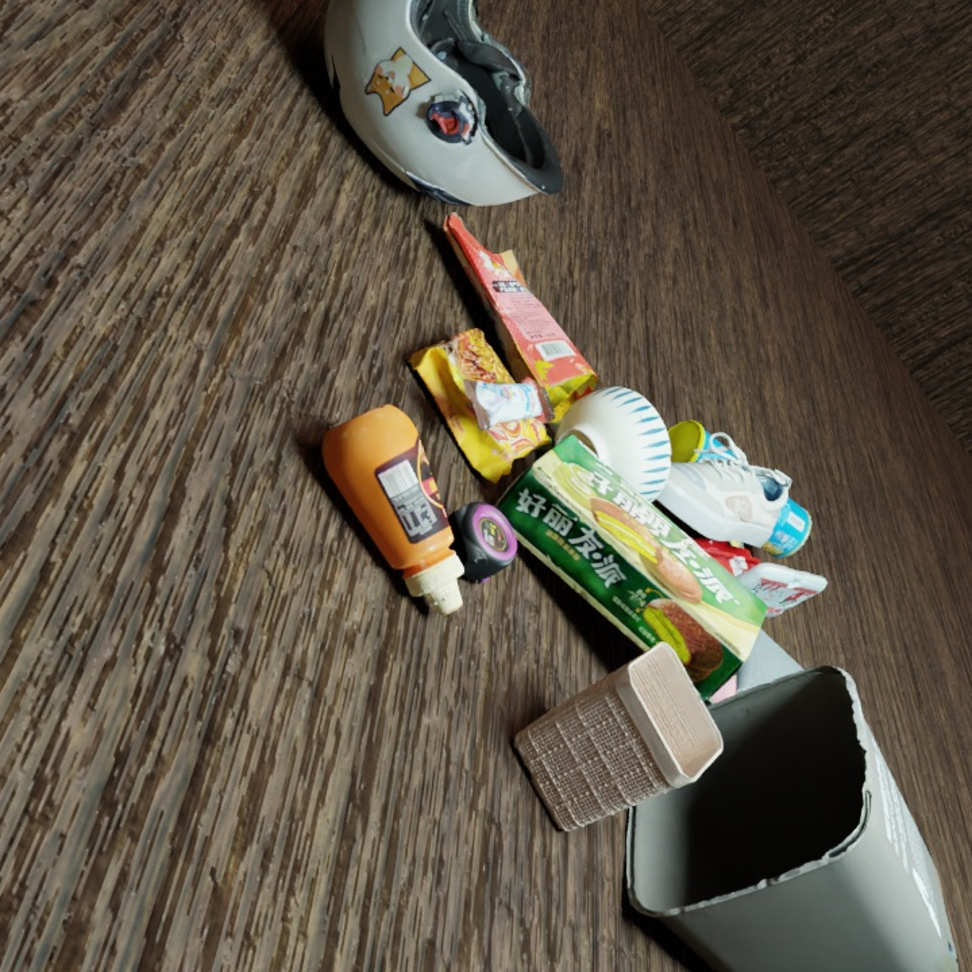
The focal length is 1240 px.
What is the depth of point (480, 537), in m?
0.915
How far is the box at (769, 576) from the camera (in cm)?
133.5
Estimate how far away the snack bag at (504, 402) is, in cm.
102.2
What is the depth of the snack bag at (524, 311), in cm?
120.5
